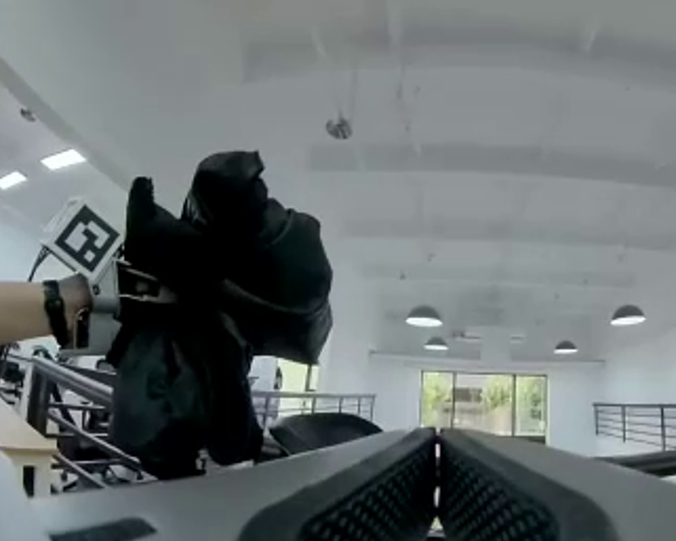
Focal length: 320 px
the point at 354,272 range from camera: 6.08 meters
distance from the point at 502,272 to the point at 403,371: 4.11 meters
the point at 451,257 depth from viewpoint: 4.92 meters
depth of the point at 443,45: 2.03 meters
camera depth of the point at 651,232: 3.04 meters
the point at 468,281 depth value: 5.14 meters
